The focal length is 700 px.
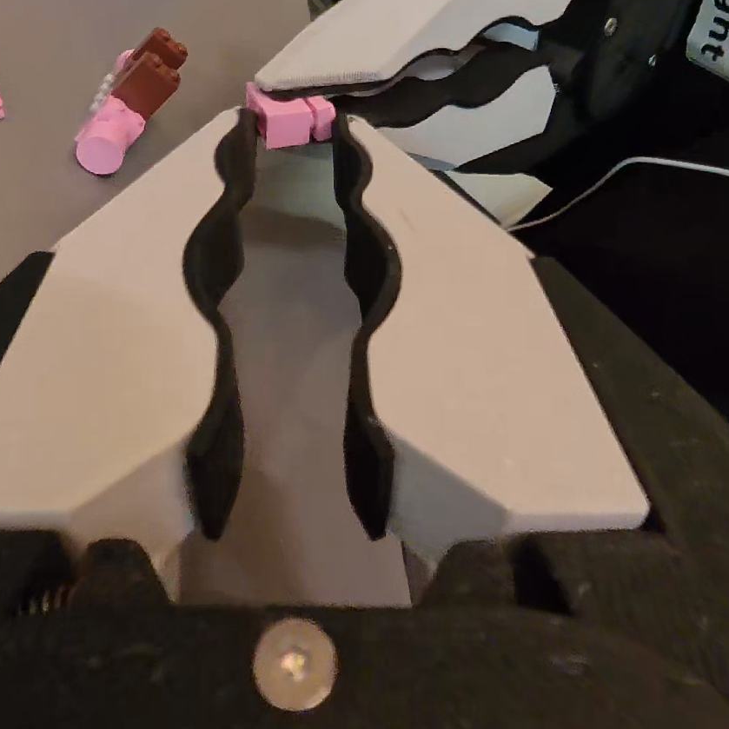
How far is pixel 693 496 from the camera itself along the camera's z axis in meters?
0.07

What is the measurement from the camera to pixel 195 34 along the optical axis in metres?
0.36

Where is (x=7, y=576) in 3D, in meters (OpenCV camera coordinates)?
(-0.030, 0.016, 0.063)

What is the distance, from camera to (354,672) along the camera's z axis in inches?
2.27

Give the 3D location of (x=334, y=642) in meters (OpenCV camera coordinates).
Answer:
(-0.003, 0.019, 0.059)

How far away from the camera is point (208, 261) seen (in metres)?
0.10

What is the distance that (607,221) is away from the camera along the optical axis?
1.049 ft

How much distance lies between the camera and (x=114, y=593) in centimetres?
6.2

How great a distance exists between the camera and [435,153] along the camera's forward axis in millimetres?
177

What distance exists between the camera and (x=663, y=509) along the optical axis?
72 mm

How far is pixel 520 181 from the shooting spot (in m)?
3.32
